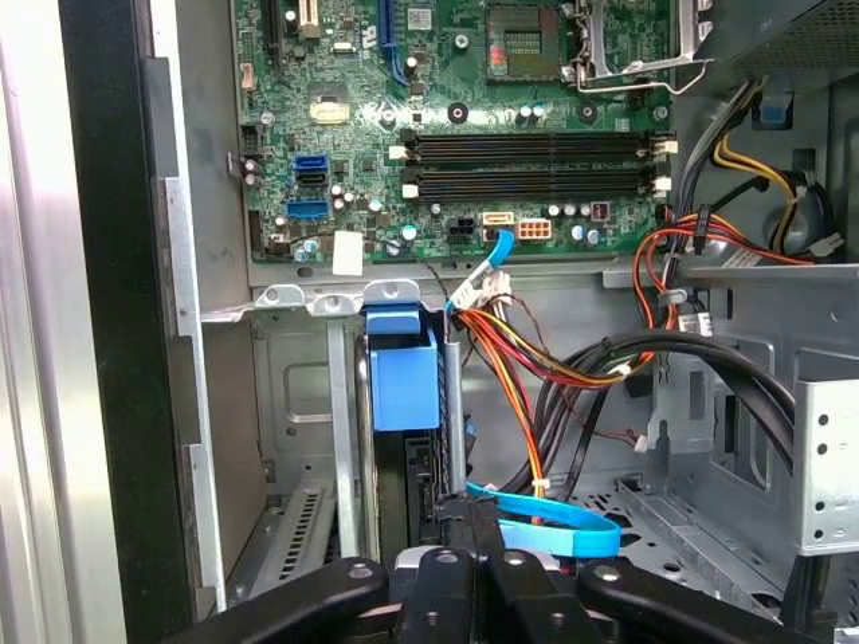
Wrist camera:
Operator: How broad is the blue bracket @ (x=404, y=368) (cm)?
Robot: Roughly 2.1 cm.
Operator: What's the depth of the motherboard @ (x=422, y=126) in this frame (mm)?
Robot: Roughly 300 mm.
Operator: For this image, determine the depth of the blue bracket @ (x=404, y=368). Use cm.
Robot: Roughly 17.0 cm.
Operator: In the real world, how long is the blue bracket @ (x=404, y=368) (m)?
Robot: Roughly 0.040 m.
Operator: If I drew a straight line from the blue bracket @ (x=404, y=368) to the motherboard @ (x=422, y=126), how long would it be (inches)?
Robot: Roughly 7.2 in.
